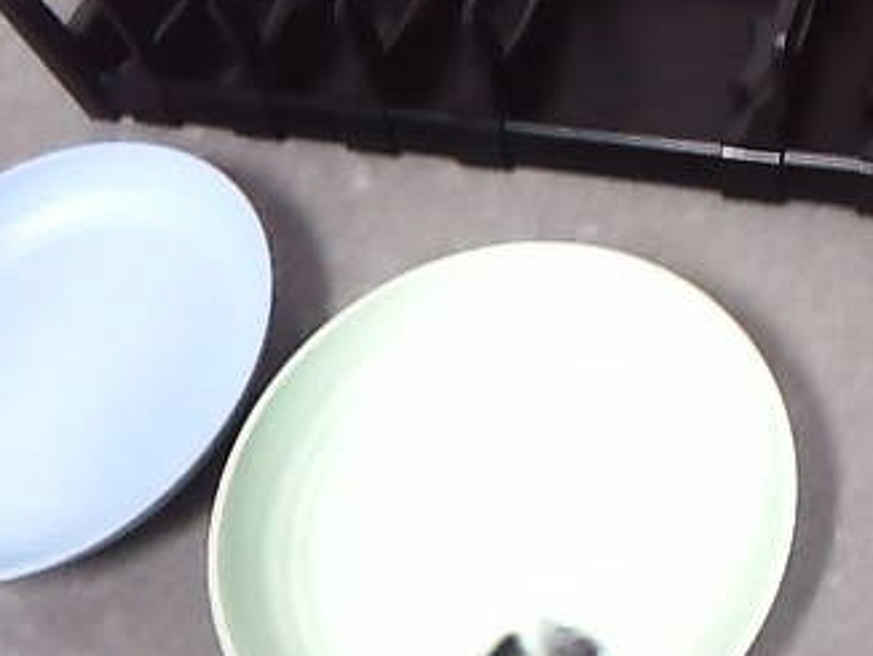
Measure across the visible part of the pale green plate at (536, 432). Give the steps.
True size ≈ 20.4 cm
Edge pixels: (211, 550), (794, 450)
Apparent size = sqrt((794 - 211)^2 + (550 - 450)^2) = 592 px
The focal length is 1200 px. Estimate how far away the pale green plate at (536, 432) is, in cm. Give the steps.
Distance = focal length * true size / apparent size = 1200 * 20.4 / 592 = 41.4 cm
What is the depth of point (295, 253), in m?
0.500
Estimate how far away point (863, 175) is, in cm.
42.4
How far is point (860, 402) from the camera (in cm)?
40.6
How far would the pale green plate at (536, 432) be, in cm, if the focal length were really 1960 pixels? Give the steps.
Distance = focal length * true size / apparent size = 1960 * 20.4 / 592 = 67.5 cm
